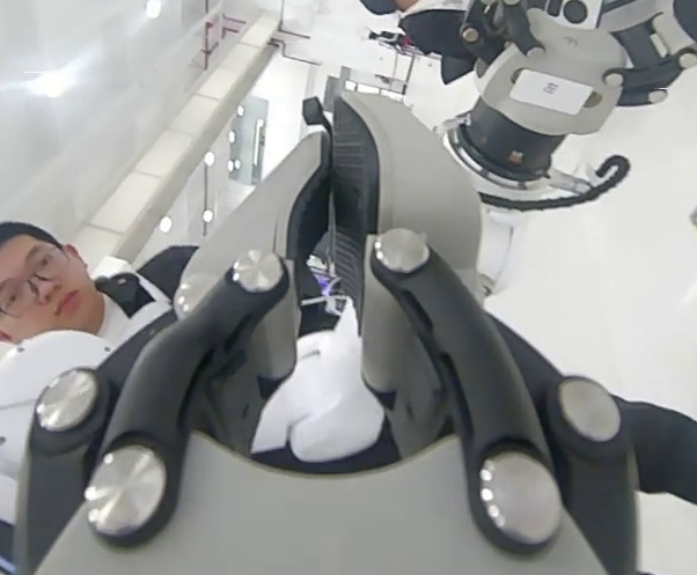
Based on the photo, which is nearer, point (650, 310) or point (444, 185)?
point (444, 185)

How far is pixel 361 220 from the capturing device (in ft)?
0.350

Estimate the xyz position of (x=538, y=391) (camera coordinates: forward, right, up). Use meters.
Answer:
(0.082, 0.027, -0.013)

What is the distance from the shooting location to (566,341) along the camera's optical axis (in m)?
2.283

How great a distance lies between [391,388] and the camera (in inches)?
4.04

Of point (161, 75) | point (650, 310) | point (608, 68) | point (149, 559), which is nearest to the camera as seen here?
point (149, 559)

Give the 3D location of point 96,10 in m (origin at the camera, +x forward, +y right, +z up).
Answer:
(4.176, -2.358, 2.515)

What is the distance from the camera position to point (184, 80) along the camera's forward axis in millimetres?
5751

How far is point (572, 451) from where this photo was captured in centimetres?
7.5

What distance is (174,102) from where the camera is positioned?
18.817 feet

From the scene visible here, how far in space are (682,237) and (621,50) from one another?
1649 millimetres

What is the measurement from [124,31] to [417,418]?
5.639 m

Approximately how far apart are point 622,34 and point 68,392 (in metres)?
0.297

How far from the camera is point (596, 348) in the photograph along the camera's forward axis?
206.7 cm

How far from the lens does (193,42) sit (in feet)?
18.592

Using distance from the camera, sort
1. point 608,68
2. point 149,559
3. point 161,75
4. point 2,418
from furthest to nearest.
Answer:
point 161,75
point 2,418
point 608,68
point 149,559

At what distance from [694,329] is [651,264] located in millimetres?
1444

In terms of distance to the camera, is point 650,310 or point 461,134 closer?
point 461,134

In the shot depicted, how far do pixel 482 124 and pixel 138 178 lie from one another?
5699 millimetres

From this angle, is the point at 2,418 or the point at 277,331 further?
the point at 2,418

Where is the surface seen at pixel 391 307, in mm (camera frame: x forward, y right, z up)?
(89, 7, -2)

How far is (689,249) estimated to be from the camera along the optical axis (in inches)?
63.50

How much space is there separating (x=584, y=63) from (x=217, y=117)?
6.114 m
